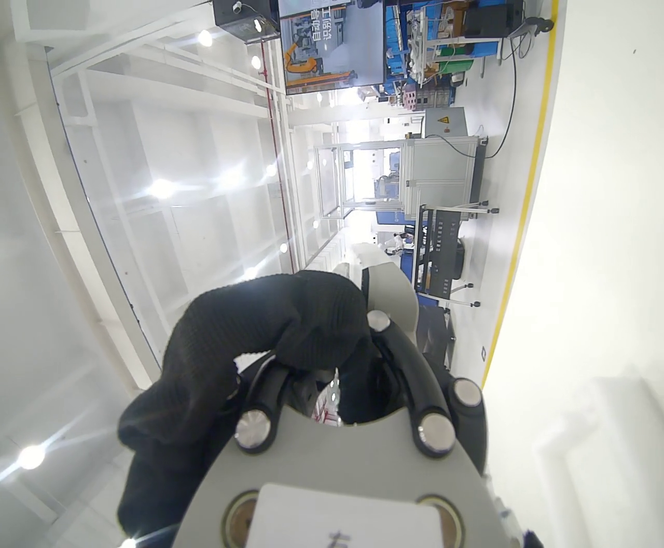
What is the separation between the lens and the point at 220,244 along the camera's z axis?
394.5 cm

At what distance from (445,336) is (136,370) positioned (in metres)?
4.03

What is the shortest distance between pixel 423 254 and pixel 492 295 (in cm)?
76.3

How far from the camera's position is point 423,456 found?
2.13 inches

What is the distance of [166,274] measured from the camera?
3179 mm

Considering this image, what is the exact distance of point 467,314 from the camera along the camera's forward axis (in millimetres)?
3145

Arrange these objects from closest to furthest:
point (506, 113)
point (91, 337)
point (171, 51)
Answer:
point (506, 113) → point (91, 337) → point (171, 51)

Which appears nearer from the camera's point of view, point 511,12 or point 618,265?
point 618,265

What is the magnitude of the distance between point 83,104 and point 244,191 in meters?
2.33

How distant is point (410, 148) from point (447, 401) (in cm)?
336.3

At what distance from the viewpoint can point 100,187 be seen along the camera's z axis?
2484mm

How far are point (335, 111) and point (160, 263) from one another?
395.7 centimetres

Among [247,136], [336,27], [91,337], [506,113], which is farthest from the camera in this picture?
[247,136]

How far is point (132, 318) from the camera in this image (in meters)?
2.56

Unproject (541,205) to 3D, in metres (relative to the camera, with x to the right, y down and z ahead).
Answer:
(0.325, -0.092, 0.394)

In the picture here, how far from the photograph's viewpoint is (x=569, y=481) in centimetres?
24.2

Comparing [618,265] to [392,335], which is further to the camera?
[618,265]

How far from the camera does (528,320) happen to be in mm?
413

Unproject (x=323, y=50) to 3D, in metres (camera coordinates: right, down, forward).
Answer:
(-0.143, -1.714, 1.934)

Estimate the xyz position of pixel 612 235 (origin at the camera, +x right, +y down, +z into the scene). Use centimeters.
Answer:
(28.6, -2.8, 24.8)

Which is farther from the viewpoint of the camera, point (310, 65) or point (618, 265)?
point (310, 65)

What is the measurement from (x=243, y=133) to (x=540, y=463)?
512.1 cm

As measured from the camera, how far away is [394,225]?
5077 mm
